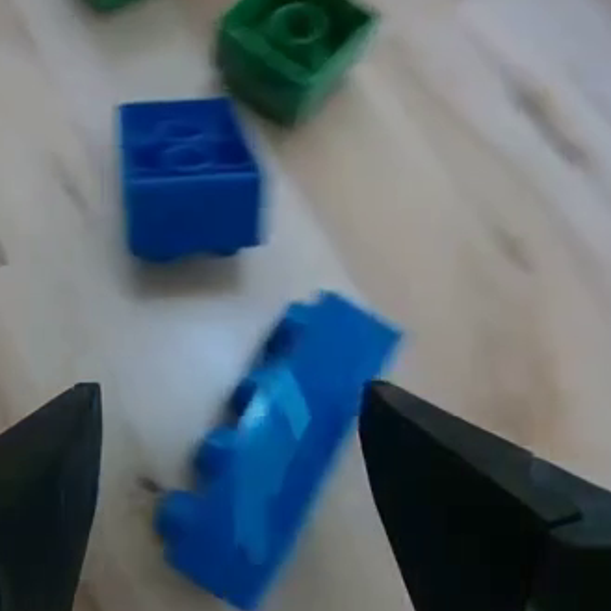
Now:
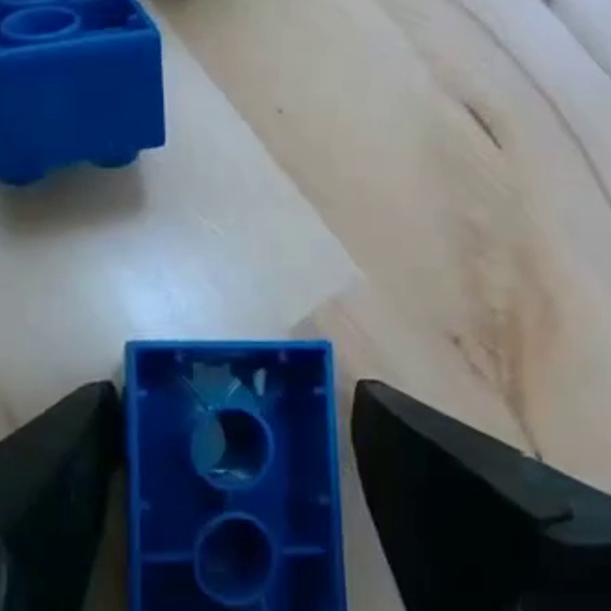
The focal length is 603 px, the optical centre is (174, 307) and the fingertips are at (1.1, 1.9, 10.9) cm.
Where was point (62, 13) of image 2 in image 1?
[201, 154]
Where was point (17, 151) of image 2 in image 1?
[164, 241]
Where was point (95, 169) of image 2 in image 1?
[207, 257]
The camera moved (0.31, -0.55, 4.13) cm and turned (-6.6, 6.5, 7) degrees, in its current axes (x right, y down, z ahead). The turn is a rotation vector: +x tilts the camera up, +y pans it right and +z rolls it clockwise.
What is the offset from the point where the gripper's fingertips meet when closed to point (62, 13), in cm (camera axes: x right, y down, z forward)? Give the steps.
Same point in image 1: (201, 154)
Lens distortion: small
Corrected for the turn = (201, 154) rotated by (6.6, -6.5, -7) degrees = (108, 79)
Disparity in y = 79 - 13 = 66 px
Pixels from centre = 79 - 307 = -228 px
Depth = (focal length * move down - pixels from centre * move ahead) / disparity = (603 * (-0.55) - (-228) * 4.13) / 66 = (-331.65 - (-941.64)) / 66 = 609.99 / 66 = 9.2 cm
Right of the camera = (x - centre x) * depth / focal length = (62 - 174) * 9.2 / 603 = -1.7 cm
Down from the camera = (y - centre y) * depth / focal length = (13 - 307) * 9.2 / 603 = -4.5 cm
Offset = (right, down, depth) - fingertips = (-1.7, -4.5, 9.2) - (1.1, 1.9, 10.9) = (-2.8, -6.4, -1.7) cm
Would the fingertips close on that exact spot? no
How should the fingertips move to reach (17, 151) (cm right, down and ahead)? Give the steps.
Same point in image 1: (164, 241)
Lens distortion: small
Corrected for the turn = (164, 241) rotated by (6.6, -6.5, -7) degrees = (82, 175)
Disparity in x = 82 - 17 = 65 px
Pixels from centre = 82 - 174 = -92 px
Depth = (focal length * move right - pixels from centre * move ahead) / disparity = (603 * 0.31 - (-92) * 4.13) / 65 = (186.93 - (-379.96)) / 65 = 566.89 / 65 = 8.7 cm
Right of the camera = (x - centre x) * depth / focal length = (17 - 174) * 8.7 / 603 = -2.3 cm
Down from the camera = (y - centre y) * depth / focal length = (151 - 307) * 8.7 / 603 = -2.3 cm
Offset = (right, down, depth) - fingertips = (-2.3, -2.3, 8.7) - (1.1, 1.9, 10.9) = (-3.4, -4.2, -2.2) cm
Would the fingertips close on that exact spot? no
